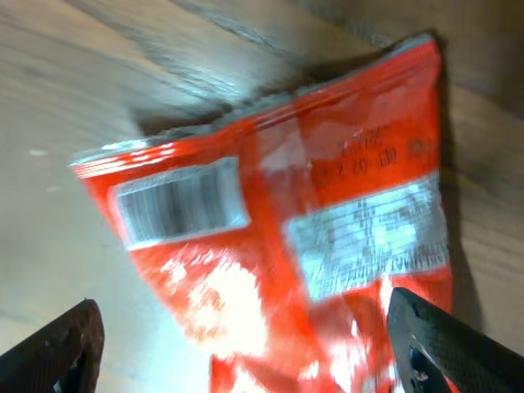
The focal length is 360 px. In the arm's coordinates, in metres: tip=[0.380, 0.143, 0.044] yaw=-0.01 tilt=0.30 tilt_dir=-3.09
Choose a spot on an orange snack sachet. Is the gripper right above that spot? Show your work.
Orange snack sachet: at (274, 212)
Going straight down, the gripper lands at: (264, 255)
Gap right in the picture ≈ 0.003 m
Gap up in the picture ≈ 0.017 m
Picture right, in the arm's axes = (cos(yaw), sin(yaw)) = (cos(-0.01), sin(-0.01)) = (1.000, -0.010)
Picture up, in the arm's axes = (-sin(yaw), cos(yaw)) = (0.010, 1.000)
Move = gap right × picture right + gap up × picture up = 0.003 × (1.000, -0.010) + 0.017 × (0.010, 1.000) = (0.003, 0.017) m
Target = tip + move = (0.380, 0.143) + (0.003, 0.017) = (0.383, 0.160) m
Distance to move = √(0.003² + 0.017²) = 0.017 m
Lined up (within 0.02 m)? 0.017 < 0.02, so yes
